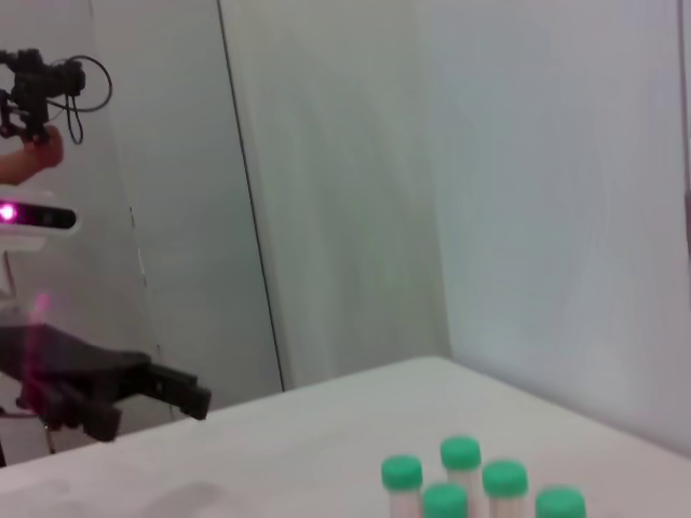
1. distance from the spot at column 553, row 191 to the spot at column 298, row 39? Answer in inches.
33.6 in
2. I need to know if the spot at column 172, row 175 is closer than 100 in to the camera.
yep
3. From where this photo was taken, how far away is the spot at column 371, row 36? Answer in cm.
107.8 cm
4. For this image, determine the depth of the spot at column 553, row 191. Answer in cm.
68.8 cm
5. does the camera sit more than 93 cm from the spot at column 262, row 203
yep
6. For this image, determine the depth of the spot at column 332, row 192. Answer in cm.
139.0 cm
